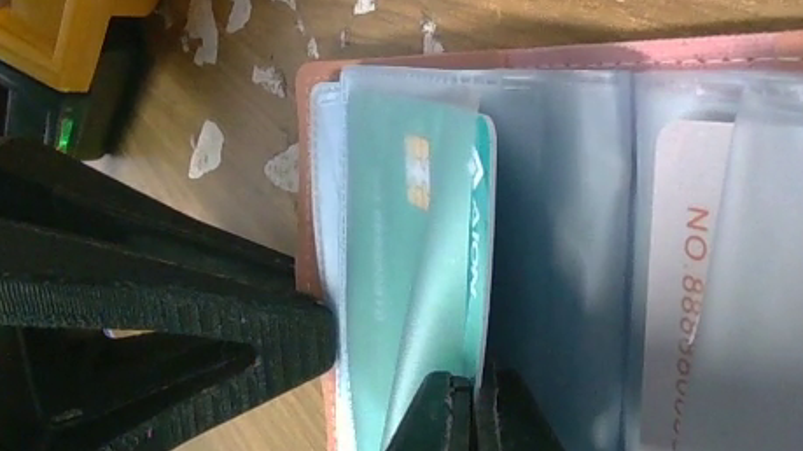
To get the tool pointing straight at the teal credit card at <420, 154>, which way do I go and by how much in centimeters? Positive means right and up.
(-0.8, 2.9)
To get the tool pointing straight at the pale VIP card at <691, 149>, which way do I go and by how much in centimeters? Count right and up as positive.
(2.2, 4.3)
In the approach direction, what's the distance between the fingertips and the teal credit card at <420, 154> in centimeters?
2.1
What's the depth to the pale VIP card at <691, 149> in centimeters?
7.1
